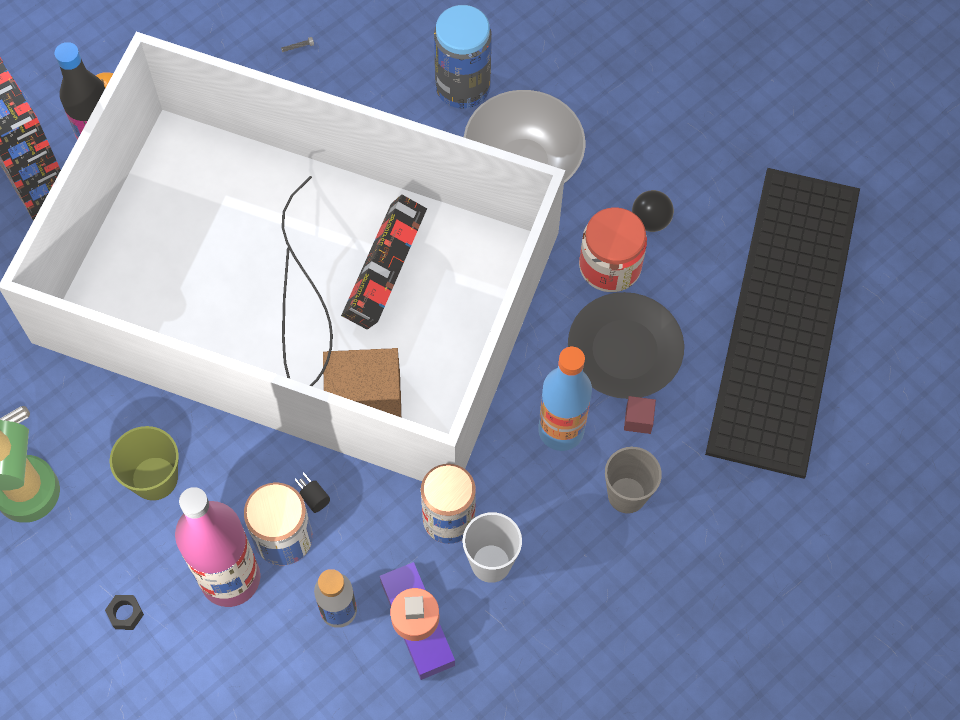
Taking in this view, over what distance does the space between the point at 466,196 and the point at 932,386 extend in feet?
2.191

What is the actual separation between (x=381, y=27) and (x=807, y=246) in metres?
0.689

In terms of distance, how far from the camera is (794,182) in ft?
7.395

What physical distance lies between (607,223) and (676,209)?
6.28 inches

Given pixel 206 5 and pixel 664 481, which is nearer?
pixel 664 481

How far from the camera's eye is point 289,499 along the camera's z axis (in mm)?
1968

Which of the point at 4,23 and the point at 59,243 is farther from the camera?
the point at 4,23

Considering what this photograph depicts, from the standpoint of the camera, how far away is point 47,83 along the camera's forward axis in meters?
2.328

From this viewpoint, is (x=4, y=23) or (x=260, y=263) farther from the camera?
(x=4, y=23)

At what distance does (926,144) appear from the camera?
2.300 m

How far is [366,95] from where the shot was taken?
2.324 metres

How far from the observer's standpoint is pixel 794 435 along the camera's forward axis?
6.909ft

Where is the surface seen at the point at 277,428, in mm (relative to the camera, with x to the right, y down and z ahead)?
(-262, 89, 2115)

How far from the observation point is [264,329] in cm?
217.5

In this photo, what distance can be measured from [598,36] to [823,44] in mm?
325

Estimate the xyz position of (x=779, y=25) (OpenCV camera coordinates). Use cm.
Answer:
(43.5, -48.6, 237.7)

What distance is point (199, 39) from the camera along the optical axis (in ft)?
7.741
